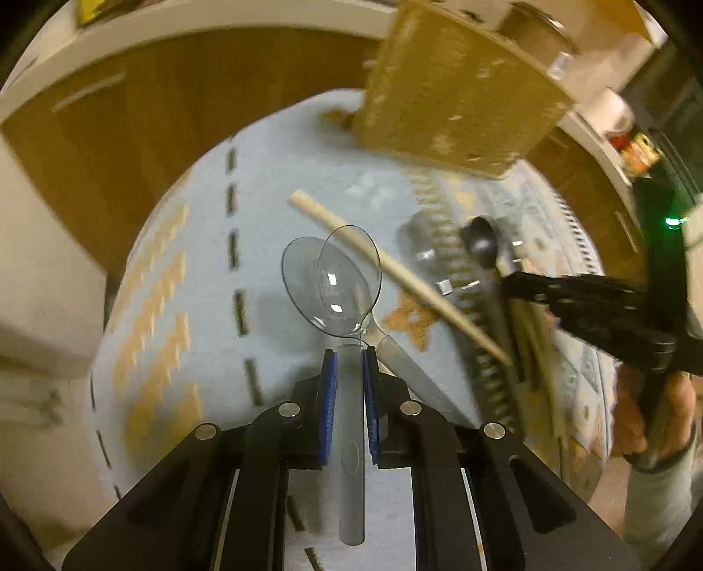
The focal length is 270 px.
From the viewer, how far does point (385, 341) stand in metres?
0.145

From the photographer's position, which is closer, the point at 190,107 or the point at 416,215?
the point at 416,215

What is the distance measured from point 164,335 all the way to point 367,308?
11.3 cm

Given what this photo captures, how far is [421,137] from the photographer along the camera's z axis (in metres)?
0.198

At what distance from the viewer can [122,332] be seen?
0.367 feet

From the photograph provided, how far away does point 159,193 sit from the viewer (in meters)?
0.371

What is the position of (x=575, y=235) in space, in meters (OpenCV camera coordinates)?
(0.330, -0.082, 0.289)

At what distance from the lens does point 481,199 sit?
0.232 meters

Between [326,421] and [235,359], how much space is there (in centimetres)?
7.4

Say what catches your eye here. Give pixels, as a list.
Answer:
- clear plastic spoon [349,281]

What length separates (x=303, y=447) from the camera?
65mm

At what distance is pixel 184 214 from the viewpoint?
146 millimetres

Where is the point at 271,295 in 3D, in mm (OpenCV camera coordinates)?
(-44, 2, 145)

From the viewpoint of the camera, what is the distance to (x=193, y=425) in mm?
109

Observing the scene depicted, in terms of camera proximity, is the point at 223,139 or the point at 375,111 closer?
the point at 375,111

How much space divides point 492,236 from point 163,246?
0.803 ft

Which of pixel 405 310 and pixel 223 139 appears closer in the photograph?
pixel 405 310
